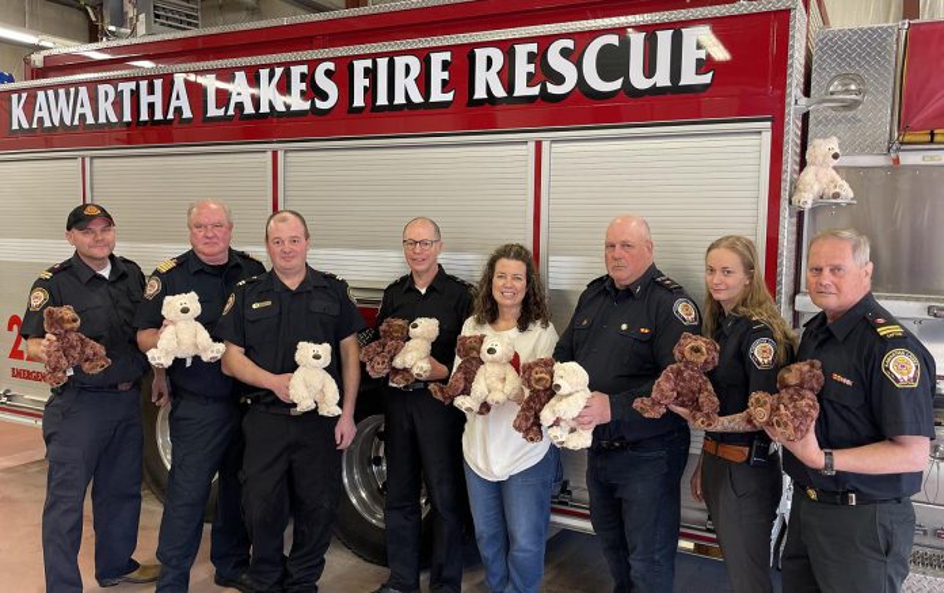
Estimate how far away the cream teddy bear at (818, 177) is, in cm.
343.9
